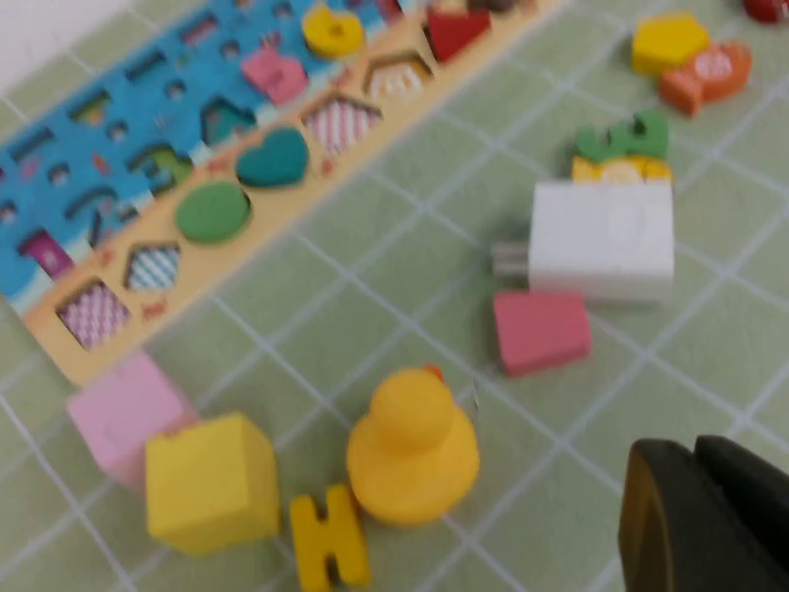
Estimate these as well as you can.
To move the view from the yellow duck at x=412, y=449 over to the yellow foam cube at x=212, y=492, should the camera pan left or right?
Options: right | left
left
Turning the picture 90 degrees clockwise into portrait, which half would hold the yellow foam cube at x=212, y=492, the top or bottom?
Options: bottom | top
top
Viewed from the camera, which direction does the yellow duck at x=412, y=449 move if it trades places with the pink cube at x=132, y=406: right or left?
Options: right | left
left
